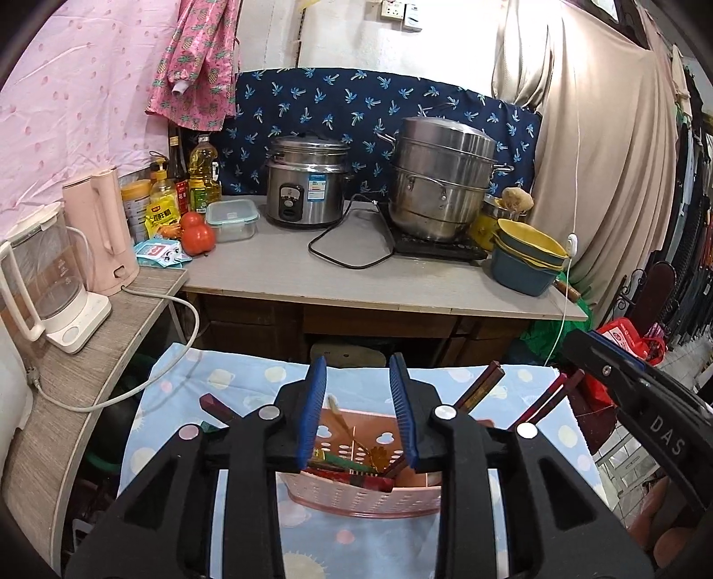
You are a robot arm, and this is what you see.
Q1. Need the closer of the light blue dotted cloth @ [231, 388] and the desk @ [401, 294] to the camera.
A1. the light blue dotted cloth

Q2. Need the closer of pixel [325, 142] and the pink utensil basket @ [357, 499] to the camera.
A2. the pink utensil basket @ [357, 499]

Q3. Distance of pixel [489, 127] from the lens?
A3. 81.3cm

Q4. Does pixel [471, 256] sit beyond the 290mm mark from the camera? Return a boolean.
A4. true

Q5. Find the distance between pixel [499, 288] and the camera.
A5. 65.4cm

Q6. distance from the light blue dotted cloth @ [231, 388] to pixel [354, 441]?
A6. 22.7cm

